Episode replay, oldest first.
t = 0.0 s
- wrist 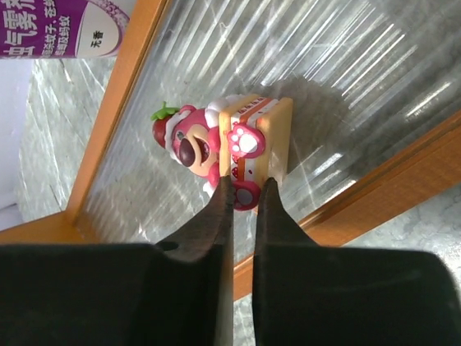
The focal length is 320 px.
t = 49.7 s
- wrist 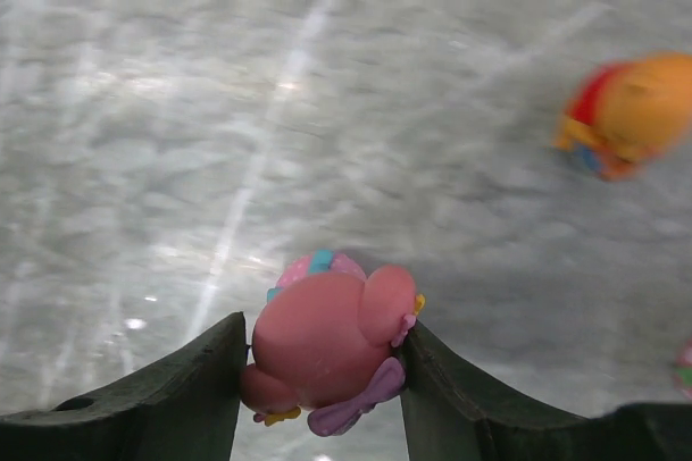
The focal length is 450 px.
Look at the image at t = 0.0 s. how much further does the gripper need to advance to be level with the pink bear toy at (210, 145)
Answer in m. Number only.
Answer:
0.012
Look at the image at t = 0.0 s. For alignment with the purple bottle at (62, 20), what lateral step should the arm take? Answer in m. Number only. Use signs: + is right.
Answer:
-0.114
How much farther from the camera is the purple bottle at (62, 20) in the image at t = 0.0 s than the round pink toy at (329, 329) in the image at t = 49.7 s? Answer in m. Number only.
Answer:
0.070
